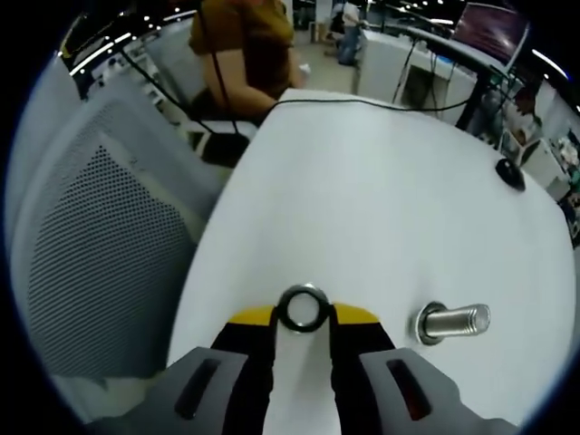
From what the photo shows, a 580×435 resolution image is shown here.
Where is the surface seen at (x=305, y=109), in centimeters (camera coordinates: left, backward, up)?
(-1.4, -25.0, 16.6)

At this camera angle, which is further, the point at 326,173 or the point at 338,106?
the point at 338,106

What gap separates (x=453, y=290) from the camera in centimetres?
12.1

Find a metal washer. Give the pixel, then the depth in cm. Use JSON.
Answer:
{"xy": [303, 308], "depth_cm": 12.8}

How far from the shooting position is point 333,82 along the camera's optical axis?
1.92m

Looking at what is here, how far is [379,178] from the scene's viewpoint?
18.2 cm

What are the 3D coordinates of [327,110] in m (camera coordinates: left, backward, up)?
(-0.046, -0.248, 0.164)

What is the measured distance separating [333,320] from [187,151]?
7.05 inches

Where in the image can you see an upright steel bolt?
(449, 323)

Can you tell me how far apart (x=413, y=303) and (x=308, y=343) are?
87mm

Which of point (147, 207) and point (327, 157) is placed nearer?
point (147, 207)

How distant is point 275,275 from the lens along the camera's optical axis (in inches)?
5.53

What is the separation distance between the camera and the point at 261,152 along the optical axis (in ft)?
0.68

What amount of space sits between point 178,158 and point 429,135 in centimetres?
33.0

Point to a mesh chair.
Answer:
(101, 264)

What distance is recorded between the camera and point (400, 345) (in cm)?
10.7

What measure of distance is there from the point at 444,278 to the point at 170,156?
0.873 ft

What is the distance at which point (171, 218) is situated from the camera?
0.512 ft

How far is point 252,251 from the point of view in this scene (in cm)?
15.0

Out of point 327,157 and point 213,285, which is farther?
point 327,157
